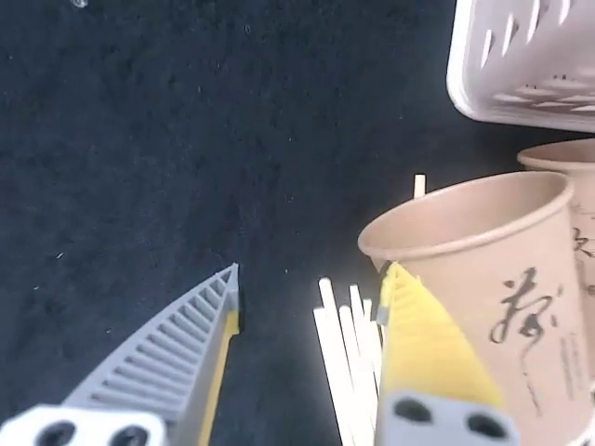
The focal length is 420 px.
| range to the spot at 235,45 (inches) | 7.4 |
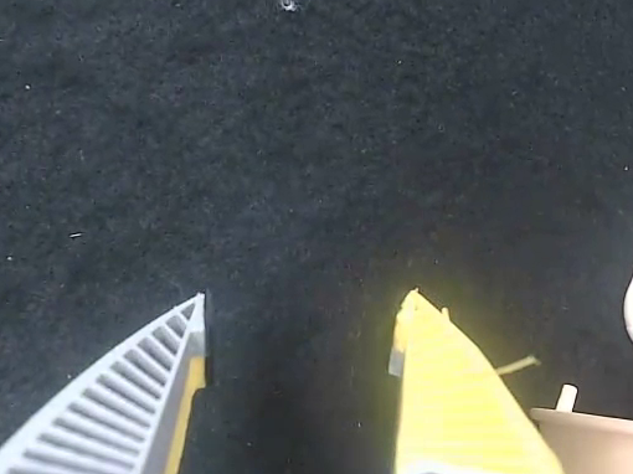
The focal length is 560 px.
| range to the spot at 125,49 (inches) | 7.4 |
